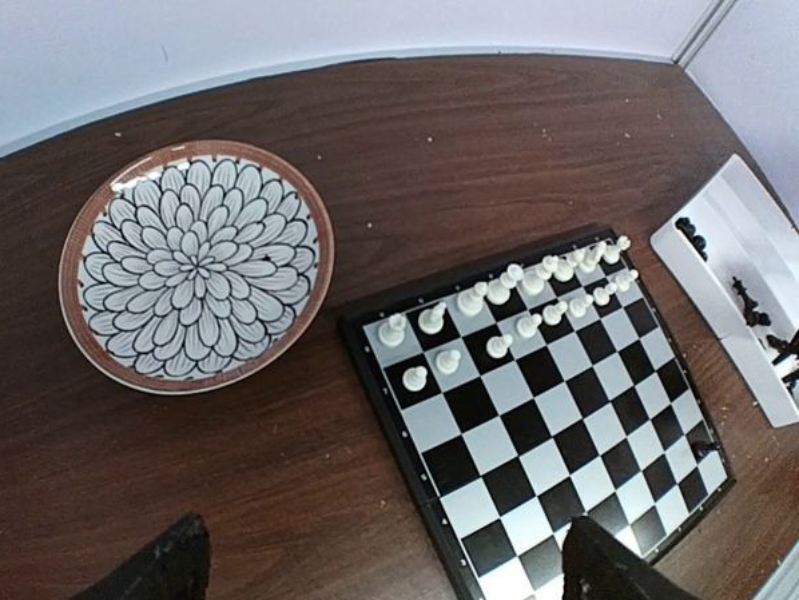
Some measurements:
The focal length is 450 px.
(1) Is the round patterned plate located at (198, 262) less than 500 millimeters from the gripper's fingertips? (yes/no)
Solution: yes
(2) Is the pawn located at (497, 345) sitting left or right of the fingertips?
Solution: The pawn located at (497, 345)? right.
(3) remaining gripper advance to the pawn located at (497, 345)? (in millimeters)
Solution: The pawn located at (497, 345) is 212 millimeters ahead.
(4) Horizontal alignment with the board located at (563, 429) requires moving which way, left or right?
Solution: Hmm, right.
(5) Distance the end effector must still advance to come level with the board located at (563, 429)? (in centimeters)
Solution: 18.4 centimeters.
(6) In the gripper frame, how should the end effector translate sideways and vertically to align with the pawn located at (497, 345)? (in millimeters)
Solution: In the gripper's own frame, pointing the fingers straight at the pawn located at (497, 345) calls for a shift of 78 millimeters to the right and 62 millimeters down.
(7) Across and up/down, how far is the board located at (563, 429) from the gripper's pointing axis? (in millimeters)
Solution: You'd move 130 millimeters to the right and 119 millimeters down.
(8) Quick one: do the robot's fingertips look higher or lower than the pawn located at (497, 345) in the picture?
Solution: The robot's fingertips are lower in the picture.
